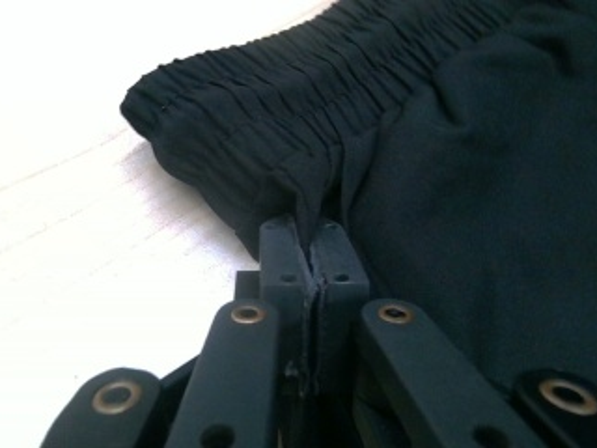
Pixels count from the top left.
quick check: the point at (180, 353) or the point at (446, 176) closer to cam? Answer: The point at (180, 353) is closest.
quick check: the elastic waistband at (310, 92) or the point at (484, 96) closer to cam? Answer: The elastic waistband at (310, 92) is closest.
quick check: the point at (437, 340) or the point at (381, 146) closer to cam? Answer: The point at (437, 340) is closest.
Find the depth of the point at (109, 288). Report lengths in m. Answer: I'd estimate 0.11 m.
